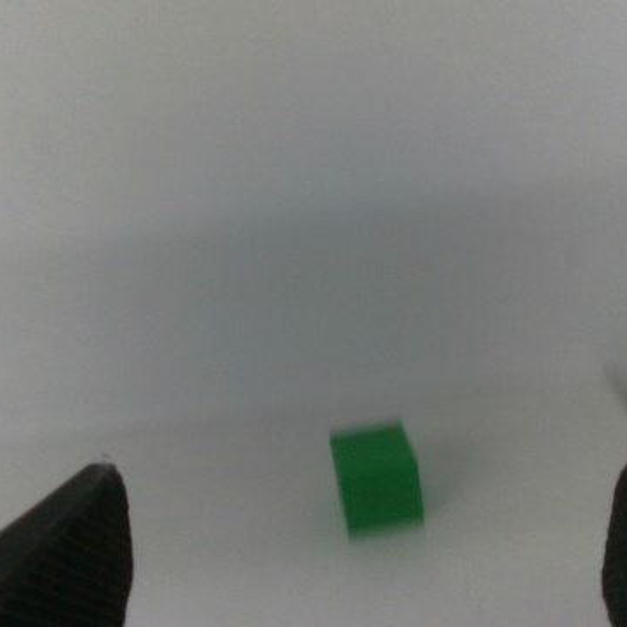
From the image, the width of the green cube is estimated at 2 inches.
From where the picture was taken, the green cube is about 19 inches away.
